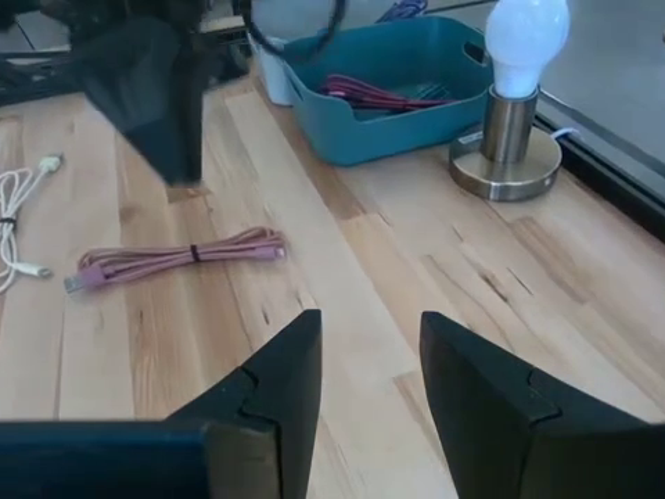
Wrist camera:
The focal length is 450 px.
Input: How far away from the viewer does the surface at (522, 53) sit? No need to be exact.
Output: 326 millimetres.
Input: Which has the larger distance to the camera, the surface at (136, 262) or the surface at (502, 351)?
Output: The surface at (136, 262).
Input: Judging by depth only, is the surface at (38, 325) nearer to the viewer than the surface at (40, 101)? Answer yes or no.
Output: Yes.
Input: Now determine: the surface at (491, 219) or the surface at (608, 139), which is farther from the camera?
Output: The surface at (608, 139).
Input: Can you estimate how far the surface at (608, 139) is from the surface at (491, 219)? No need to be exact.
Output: 2046 millimetres.
